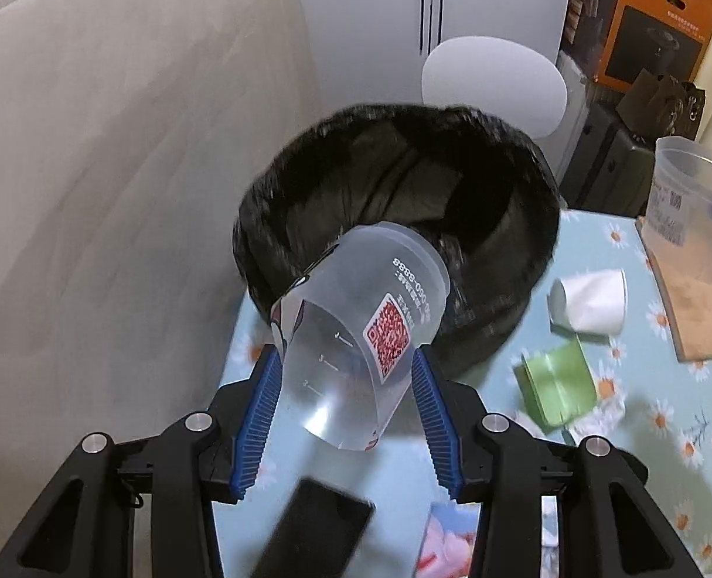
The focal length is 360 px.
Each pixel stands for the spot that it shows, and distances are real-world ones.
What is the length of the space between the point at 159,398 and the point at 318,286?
279 millimetres

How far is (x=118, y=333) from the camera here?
9.74 inches

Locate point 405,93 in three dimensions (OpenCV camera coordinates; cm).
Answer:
(19.4, -74.4, 123.0)

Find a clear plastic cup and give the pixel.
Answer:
(363, 340)

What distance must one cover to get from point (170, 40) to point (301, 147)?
0.181 meters

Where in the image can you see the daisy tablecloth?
[698,445]

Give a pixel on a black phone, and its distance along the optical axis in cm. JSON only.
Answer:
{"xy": [309, 533], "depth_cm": 27.9}

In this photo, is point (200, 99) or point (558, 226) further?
point (200, 99)

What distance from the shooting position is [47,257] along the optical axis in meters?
0.169

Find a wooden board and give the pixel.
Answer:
(709, 304)

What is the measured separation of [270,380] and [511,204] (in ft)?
0.978

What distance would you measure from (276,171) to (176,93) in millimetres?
145

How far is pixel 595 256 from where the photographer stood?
1.446 ft

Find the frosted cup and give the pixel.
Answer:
(698,212)

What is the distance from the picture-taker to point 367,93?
124.7 centimetres

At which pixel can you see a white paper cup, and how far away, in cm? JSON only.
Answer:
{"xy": [588, 300], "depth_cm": 35.5}

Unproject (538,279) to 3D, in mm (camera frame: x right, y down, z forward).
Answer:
(117, -5, 211)

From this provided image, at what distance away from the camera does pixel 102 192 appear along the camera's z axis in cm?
21.4

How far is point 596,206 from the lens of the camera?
1002 millimetres

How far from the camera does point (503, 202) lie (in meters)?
0.330

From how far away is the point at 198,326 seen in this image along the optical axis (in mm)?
381

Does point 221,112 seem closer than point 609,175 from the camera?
Yes

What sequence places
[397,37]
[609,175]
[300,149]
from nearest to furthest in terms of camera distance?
[300,149], [609,175], [397,37]
